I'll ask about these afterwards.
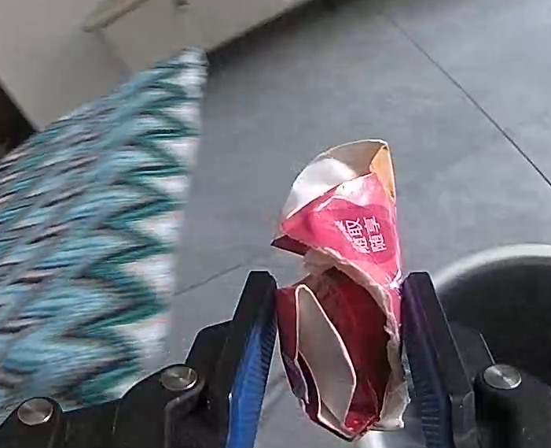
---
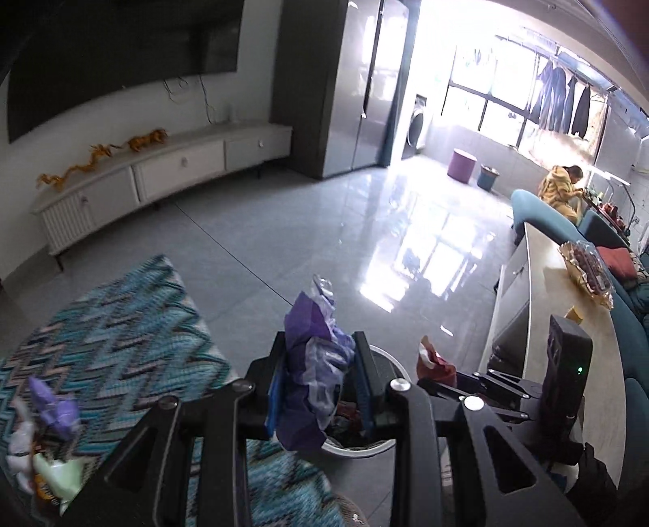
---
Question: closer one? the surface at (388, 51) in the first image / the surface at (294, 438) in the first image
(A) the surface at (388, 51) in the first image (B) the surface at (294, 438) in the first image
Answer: B

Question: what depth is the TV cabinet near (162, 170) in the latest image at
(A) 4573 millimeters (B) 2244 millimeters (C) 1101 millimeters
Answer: C

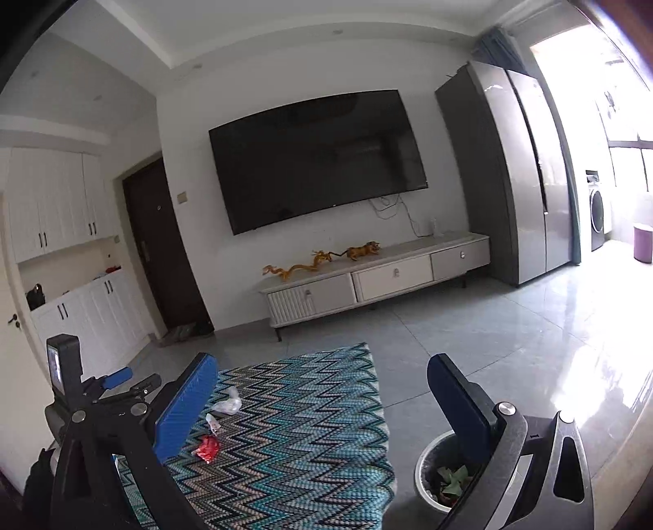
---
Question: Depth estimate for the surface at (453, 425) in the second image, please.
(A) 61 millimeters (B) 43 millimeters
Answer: A

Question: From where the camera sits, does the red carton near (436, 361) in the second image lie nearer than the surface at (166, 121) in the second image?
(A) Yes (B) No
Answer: A

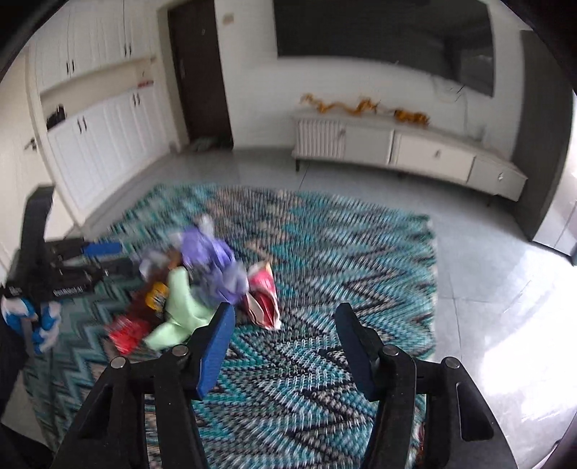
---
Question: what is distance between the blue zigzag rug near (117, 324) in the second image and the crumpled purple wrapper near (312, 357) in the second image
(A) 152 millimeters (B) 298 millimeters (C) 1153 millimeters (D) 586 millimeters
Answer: B

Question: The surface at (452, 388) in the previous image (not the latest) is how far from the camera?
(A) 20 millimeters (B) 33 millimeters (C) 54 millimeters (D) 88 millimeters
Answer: D

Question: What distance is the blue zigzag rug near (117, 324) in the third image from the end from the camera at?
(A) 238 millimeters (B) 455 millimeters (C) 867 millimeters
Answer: A

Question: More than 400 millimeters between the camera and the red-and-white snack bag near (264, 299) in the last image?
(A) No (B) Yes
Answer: A

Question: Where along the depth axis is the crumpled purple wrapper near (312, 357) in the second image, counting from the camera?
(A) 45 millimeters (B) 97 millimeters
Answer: B

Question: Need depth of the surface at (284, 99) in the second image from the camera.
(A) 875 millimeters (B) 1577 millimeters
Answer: B

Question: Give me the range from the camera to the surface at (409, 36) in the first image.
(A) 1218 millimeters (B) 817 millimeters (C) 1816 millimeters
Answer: A

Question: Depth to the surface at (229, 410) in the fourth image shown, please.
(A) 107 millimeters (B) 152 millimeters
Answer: B

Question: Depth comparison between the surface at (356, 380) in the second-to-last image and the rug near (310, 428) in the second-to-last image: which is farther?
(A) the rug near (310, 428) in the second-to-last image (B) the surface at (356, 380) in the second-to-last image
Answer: B

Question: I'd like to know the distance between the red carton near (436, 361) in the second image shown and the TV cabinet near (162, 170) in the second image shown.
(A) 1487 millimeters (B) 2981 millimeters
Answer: A

